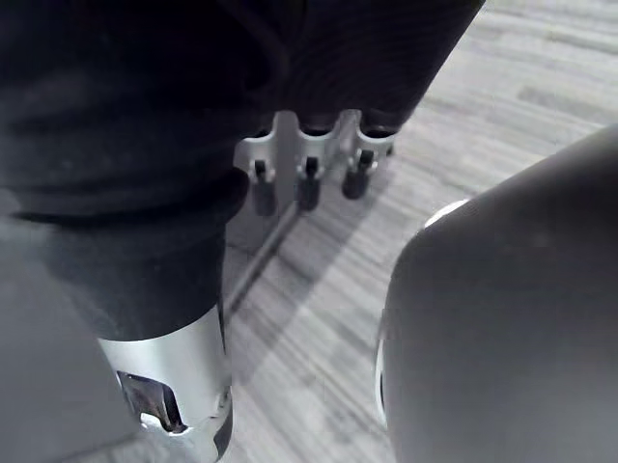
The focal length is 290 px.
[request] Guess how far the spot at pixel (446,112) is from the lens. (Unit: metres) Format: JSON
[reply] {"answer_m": 0.603}
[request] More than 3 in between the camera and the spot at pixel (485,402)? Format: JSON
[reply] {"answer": true}
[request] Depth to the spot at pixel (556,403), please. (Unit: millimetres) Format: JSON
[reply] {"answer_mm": 88}
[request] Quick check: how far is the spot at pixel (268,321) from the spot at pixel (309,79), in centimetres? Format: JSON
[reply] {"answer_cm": 66.3}
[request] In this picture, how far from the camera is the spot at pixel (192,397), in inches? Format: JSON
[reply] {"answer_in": 3.4}
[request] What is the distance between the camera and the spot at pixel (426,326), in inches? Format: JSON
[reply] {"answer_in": 3.5}
